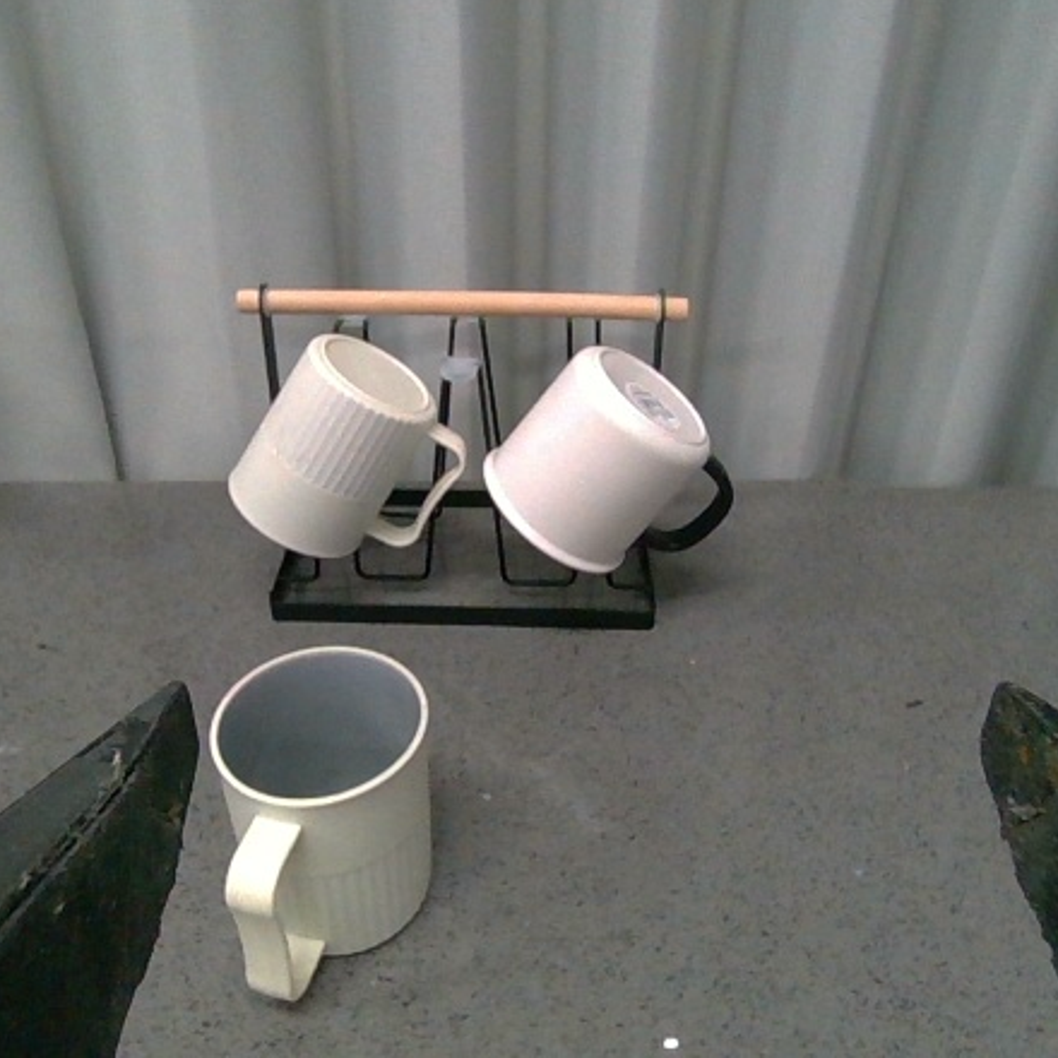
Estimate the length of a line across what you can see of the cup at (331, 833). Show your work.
Real size ≈ 12.1 cm
Edges: (311, 650), (345, 956)
Size in the image = √((345 - 311)² + (956 - 650)²) = 308 px
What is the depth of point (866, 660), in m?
0.538
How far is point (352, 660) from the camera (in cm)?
39.8
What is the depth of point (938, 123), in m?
0.621
